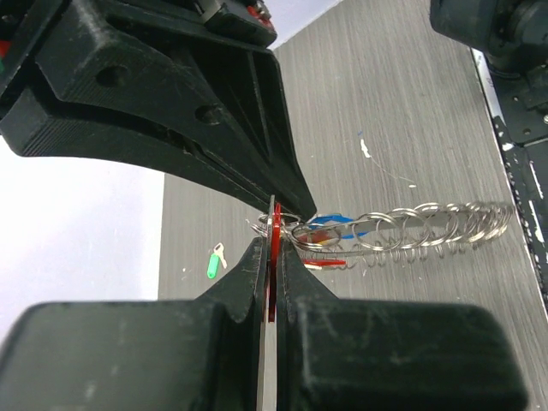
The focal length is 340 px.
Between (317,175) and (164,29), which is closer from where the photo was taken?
(164,29)

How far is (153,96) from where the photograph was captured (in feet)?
0.303

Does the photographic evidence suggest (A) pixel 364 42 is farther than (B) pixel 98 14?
Yes

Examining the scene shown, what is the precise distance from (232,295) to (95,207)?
775 millimetres

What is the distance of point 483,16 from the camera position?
0.864ft

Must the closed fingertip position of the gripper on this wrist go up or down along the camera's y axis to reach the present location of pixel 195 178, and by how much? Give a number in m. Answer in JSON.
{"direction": "up", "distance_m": 0.028}

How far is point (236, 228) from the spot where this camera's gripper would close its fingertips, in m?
0.481

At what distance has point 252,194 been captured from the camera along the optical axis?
0.470 feet

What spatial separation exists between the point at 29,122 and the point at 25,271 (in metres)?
0.695

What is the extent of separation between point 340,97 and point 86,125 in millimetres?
478

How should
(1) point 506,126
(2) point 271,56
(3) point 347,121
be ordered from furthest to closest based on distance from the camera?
1. (3) point 347,121
2. (1) point 506,126
3. (2) point 271,56

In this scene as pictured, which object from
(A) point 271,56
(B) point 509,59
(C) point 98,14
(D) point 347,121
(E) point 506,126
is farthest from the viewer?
(D) point 347,121

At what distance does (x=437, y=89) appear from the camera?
0.415 metres

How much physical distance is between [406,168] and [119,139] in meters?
0.386

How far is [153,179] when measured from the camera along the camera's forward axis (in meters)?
0.869

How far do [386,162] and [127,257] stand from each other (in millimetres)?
614

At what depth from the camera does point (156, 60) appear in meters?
0.082

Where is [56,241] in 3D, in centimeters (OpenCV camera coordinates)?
(-44.5, 6.9, 68.0)

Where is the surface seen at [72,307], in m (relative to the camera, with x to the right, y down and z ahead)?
(-0.021, 0.010, 0.034)

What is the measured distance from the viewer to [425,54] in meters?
0.436

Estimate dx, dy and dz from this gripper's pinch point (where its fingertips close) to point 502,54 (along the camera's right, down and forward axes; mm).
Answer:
(200, -149, 138)

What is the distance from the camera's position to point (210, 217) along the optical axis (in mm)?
689

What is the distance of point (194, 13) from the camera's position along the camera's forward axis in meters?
0.109

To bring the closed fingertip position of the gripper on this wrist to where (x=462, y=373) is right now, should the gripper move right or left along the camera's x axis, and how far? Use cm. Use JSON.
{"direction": "right", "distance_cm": 1.9}

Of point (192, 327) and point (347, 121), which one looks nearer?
point (192, 327)

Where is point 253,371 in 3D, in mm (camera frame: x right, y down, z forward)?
(-4, 30, 62)

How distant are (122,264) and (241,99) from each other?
2.379ft
